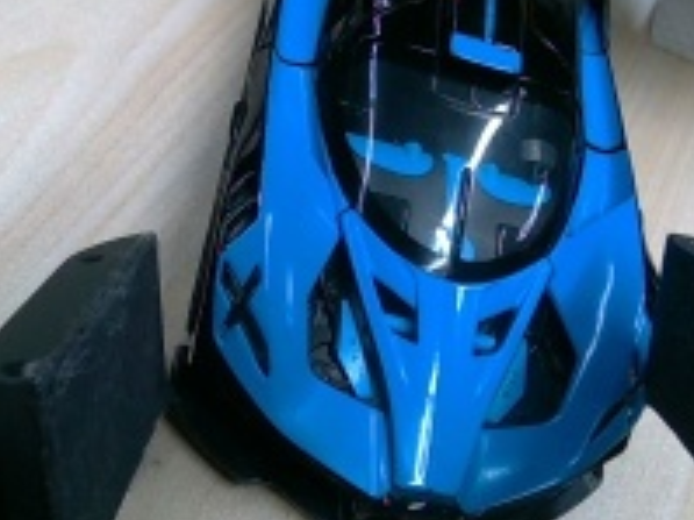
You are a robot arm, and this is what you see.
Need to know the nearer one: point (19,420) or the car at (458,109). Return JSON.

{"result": "point (19,420)"}

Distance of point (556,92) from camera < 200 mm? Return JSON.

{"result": true}

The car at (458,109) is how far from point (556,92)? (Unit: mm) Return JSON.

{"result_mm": 15}

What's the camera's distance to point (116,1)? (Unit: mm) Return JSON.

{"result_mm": 143}

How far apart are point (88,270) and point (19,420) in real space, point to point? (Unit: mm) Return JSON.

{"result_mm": 22}

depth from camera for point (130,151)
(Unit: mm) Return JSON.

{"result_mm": 128}

